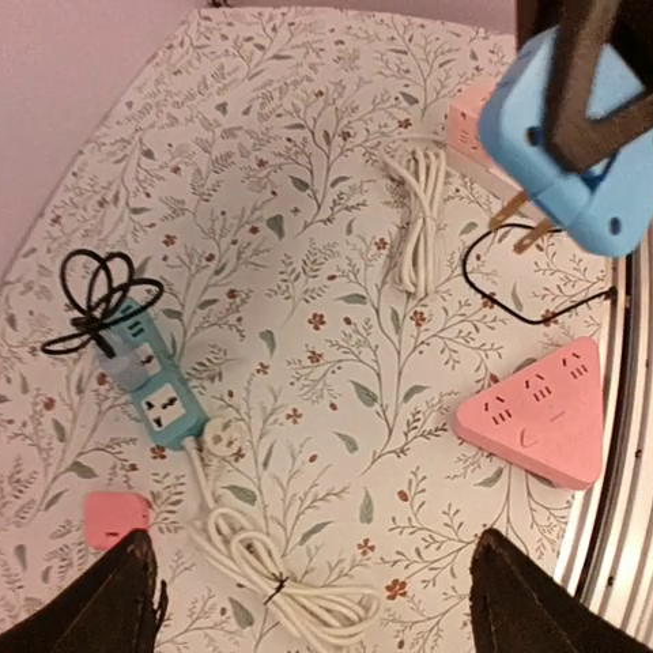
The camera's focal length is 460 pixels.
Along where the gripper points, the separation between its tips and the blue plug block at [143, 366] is 292 millimeters.
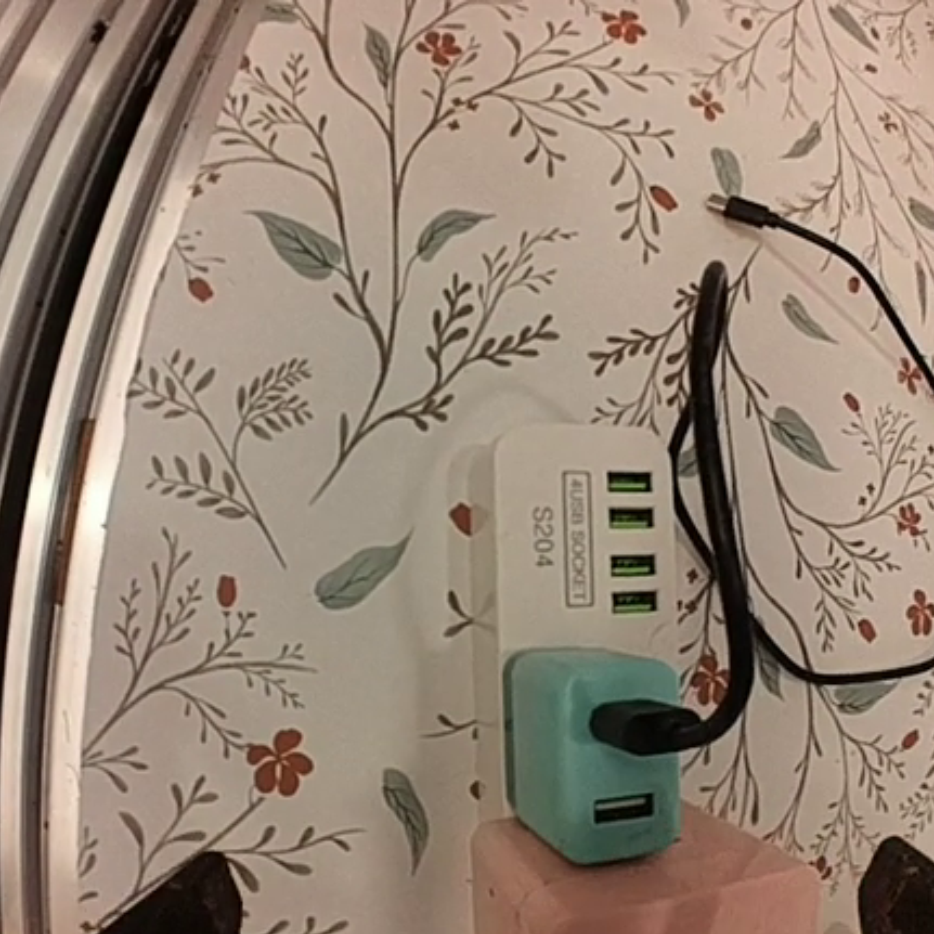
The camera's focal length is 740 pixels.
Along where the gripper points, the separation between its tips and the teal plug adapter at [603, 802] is 35 millimeters.
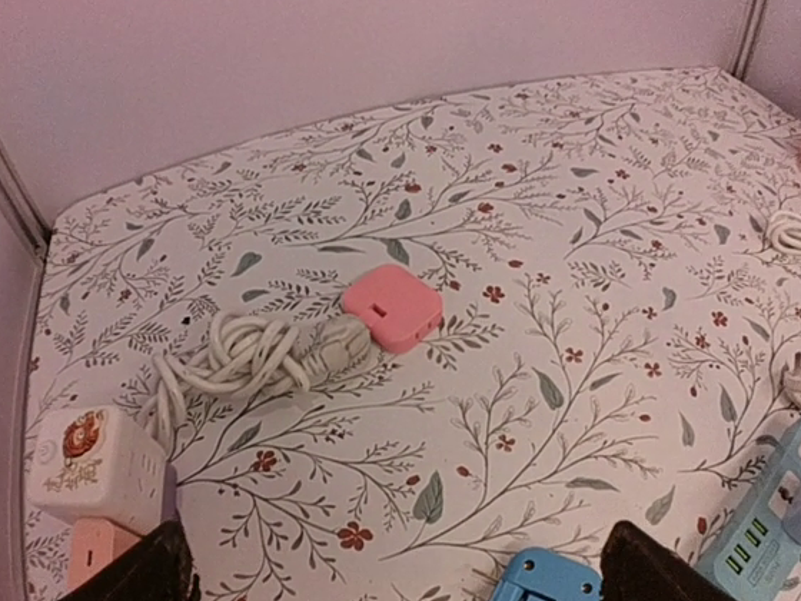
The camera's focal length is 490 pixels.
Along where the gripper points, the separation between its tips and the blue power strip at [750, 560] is 60 millimeters.
